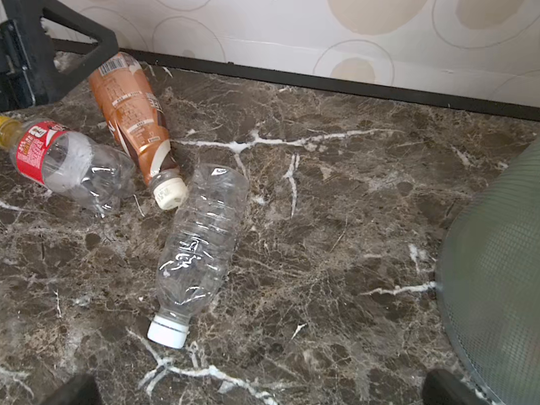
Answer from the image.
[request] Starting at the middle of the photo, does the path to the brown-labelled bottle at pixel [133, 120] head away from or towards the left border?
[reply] towards
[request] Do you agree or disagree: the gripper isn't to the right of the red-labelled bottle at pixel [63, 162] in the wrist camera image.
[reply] disagree
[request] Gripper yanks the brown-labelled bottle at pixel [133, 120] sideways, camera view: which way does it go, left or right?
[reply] right
